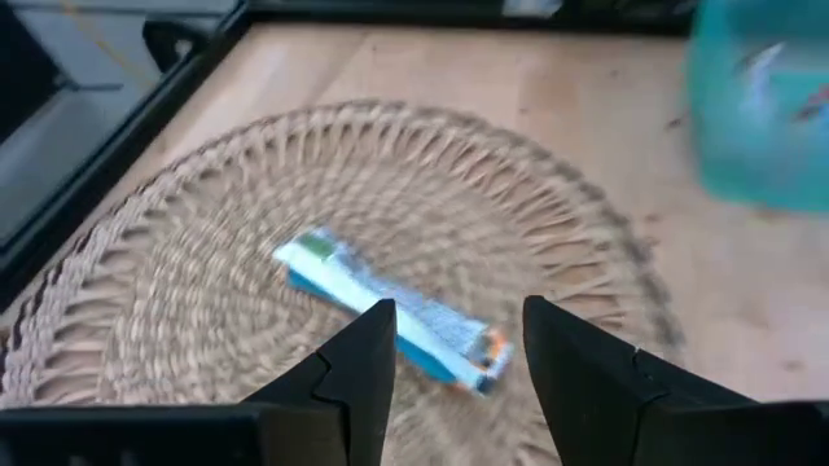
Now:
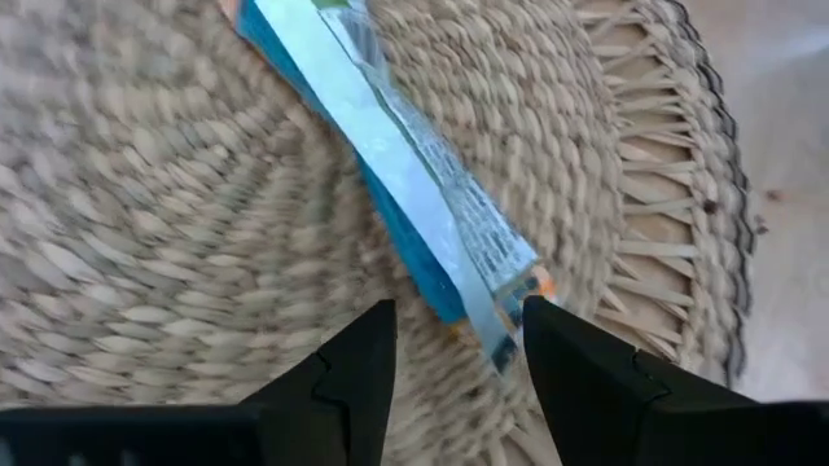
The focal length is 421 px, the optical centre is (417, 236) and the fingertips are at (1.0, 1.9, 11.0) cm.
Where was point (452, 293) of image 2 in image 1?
[439, 364]
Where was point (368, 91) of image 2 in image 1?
[360, 285]
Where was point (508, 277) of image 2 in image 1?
[471, 343]
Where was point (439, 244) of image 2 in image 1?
[420, 341]
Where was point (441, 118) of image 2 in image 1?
[411, 277]
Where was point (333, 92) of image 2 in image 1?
[343, 291]
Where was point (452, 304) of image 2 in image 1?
[445, 372]
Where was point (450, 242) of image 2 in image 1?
[426, 338]
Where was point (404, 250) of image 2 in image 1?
[408, 354]
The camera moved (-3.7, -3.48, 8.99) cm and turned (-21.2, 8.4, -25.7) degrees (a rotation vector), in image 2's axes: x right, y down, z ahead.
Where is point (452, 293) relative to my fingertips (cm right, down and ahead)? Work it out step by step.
Same point in image 1: (439, 364)
Lens distortion: small
Without the rotation = (439, 364) rotated by (21.2, -8.4, 25.7) degrees = (357, 193)
Disparity in y = 193 - 293 = -100 px
Pixels from centre = 193 - 236 = -43 px
Depth = (focal length * move down - pixels from centre * move ahead) / disparity = (421 * (-3.48) - (-43) * 8.99) / (-100) = (-1465.08 - (-386.57)) / (-100) = -1078.51 / (-100) = 10.8 cm
Right of the camera = (x - centre x) * depth / focal length = (452 - 417) * 10.8 / 421 = 0.9 cm
Down from the camera = (y - centre y) * depth / focal length = (293 - 236) * 10.8 / 421 = 1.5 cm
From the fingertips = (right, down, depth) - fingertips = (0.9, 1.5, 10.8) - (1.0, 1.9, 11.0) = (-0.1, -0.4, -0.2) cm
Between the fingers? yes
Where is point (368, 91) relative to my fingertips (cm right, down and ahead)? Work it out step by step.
Same point in image 1: (360, 285)
Lens distortion: small
Without the rotation = (360, 285) rotated by (21.2, -8.4, 25.7) degrees = (313, 84)
Disparity in x = 313 - 368 = -55 px
Pixels from centre = 313 - 417 = -104 px
Depth = (focal length * move right - pixels from centre * move ahead) / disparity = (421 * (-3.7) - (-104) * 8.99) / (-55) = (-1557.7 - (-934.96)) / (-55) = -622.74 / (-55) = 11.3 cm
Right of the camera = (x - centre x) * depth / focal length = (368 - 417) * 11.3 / 421 = -1.3 cm
Down from the camera = (y - centre y) * depth / focal length = (91 - 236) * 11.3 / 421 = -3.9 cm
From the fingertips = (right, down, depth) - fingertips = (-1.3, -3.9, 11.3) - (1.0, 1.9, 11.0) = (-2.3, -5.8, 0.3) cm
Between the fingers? no
